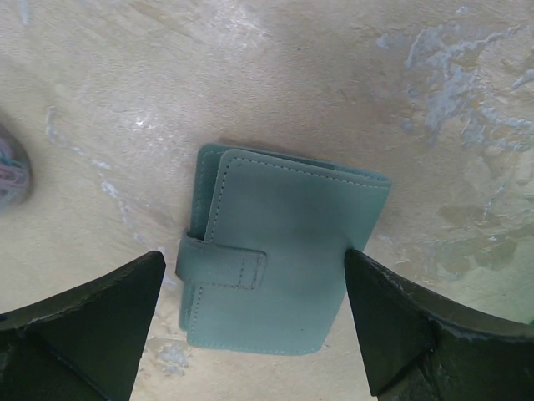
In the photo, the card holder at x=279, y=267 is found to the right of the gripper.
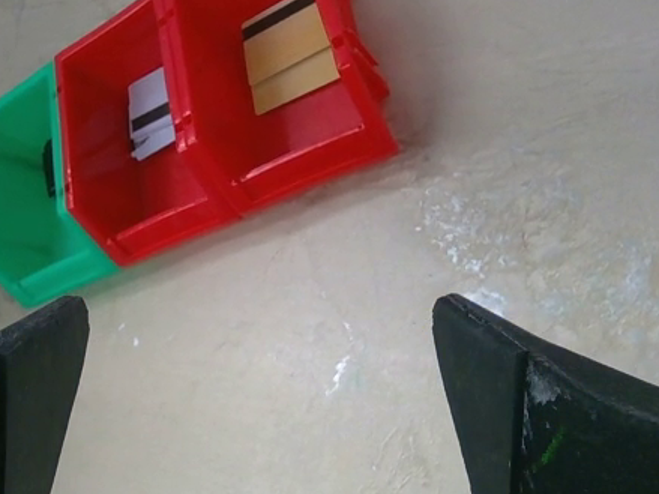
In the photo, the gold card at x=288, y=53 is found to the right of the gripper.
